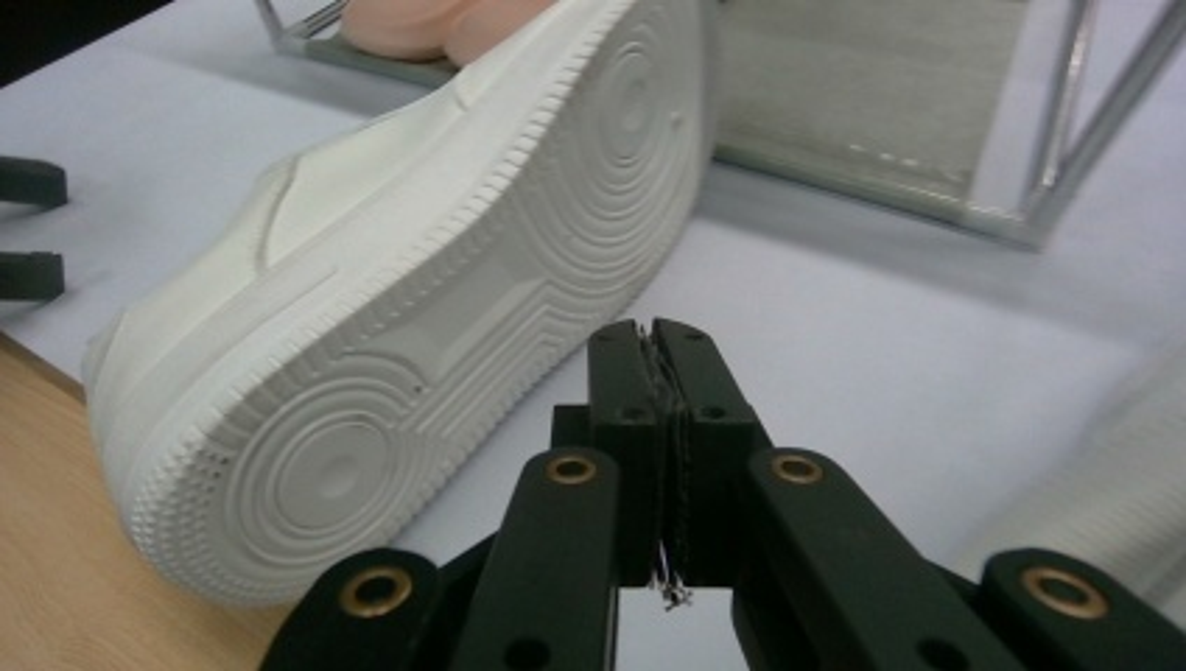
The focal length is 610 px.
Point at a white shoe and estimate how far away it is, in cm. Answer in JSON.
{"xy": [434, 250], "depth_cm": 16.7}
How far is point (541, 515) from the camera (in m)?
0.063
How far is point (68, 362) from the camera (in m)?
0.269
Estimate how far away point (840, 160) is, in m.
0.299
